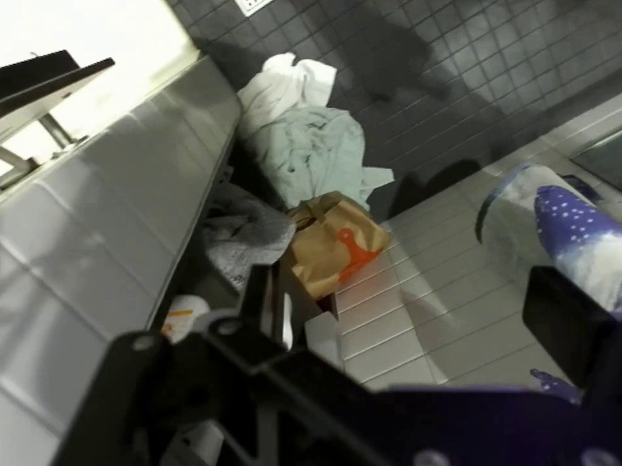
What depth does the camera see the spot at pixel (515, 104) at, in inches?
Somewhere near 46.4 in.
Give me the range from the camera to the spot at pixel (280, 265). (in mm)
Its depth is about 898 mm.
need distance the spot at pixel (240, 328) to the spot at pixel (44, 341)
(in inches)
I get 9.2 in.
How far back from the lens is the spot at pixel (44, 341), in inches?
About 11.5 in.
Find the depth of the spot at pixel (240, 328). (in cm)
The camera is 11.5 cm from the spot at pixel (240, 328).
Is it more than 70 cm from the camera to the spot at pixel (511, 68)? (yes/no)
yes
